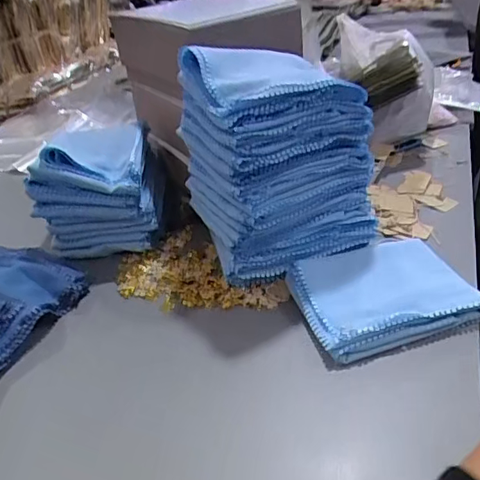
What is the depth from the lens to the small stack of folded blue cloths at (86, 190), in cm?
78.5
